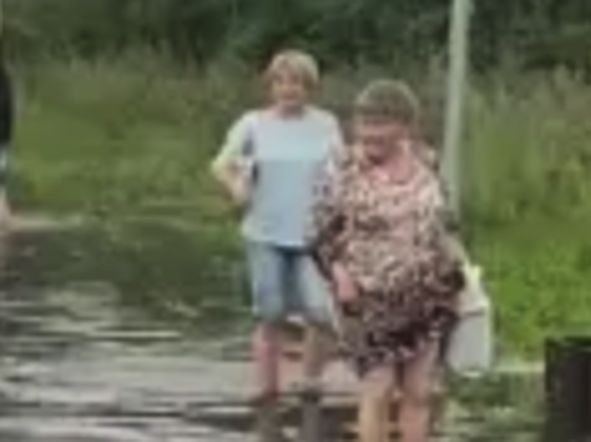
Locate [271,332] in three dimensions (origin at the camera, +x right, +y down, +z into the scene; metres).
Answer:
(-0.11, 0.51, 18.53)

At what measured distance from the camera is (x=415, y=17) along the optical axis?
5393 cm

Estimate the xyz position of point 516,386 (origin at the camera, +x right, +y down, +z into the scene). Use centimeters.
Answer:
(103, 77, 1900)

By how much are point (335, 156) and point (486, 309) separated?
1610 millimetres

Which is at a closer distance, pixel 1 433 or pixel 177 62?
pixel 1 433

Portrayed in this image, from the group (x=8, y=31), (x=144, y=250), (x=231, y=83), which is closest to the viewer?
(x=144, y=250)

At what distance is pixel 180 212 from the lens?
3543 cm

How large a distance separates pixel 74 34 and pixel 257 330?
45314 millimetres

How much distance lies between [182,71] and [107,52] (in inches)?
244

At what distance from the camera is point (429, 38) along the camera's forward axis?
174ft

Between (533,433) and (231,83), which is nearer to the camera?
(533,433)

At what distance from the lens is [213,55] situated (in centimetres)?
5848

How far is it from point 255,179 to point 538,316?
3.98 meters

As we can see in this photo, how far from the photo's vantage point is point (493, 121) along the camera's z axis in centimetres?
3160

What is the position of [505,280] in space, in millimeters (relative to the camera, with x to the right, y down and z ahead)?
(1222, 350, 23843)

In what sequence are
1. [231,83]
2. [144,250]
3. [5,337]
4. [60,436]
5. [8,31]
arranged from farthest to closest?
[8,31]
[231,83]
[144,250]
[5,337]
[60,436]

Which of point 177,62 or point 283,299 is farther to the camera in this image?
point 177,62

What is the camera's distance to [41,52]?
64014 millimetres

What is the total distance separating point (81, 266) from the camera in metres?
28.4

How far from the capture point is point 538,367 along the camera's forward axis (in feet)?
65.3

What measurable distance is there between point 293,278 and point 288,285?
1.6 inches

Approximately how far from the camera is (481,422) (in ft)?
58.6

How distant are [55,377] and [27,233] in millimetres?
12713
